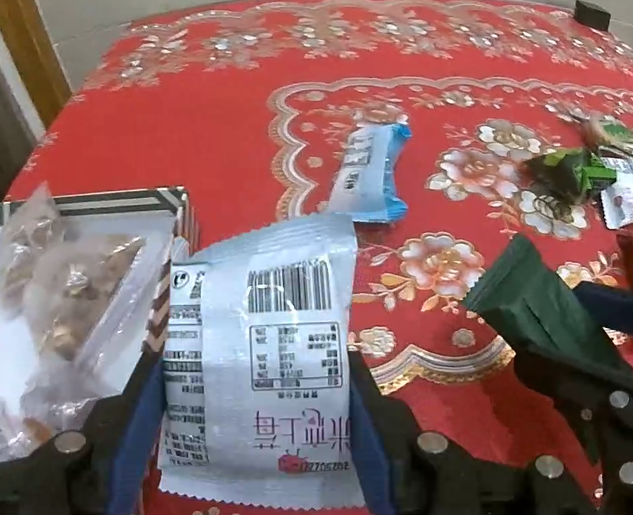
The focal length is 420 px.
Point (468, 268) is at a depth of 22.0 centimeters.
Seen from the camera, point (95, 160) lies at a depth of 29.3 centimeters.
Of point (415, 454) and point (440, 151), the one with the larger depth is point (440, 151).
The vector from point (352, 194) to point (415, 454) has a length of 16.7 centimeters.
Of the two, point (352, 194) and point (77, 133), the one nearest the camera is point (352, 194).
